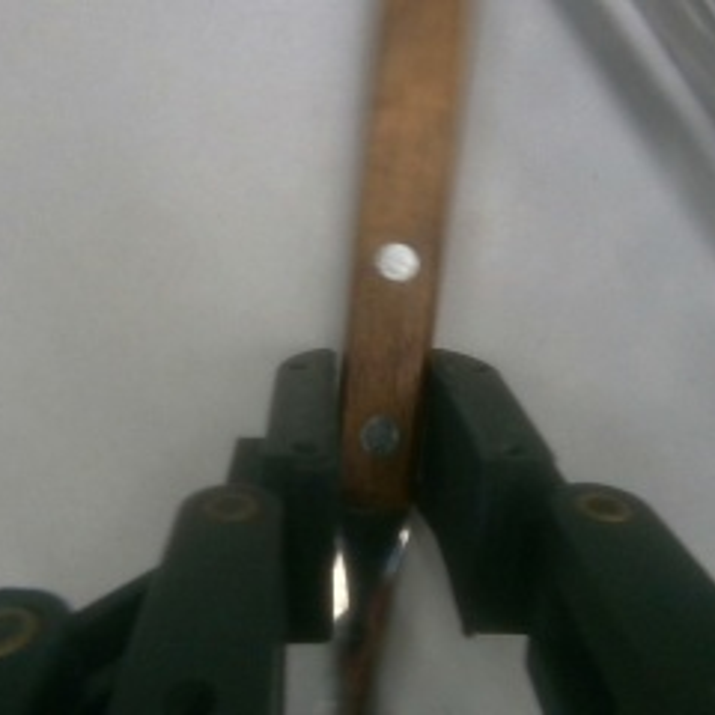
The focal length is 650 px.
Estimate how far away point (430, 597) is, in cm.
9.7
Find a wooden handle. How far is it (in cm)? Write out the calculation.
Pixel: (391, 302)
Endpoints: (355, 247), (438, 256)
Size in pixels = √((438 − 355)² + (256 − 247)²) = 83 px
True size ≈ 1.1 cm
Depth = focal length × true size ÷ size in pixels = 650 × 1.1 ÷ 83 = 8.6 cm
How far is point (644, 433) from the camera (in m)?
0.109
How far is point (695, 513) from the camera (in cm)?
10.9
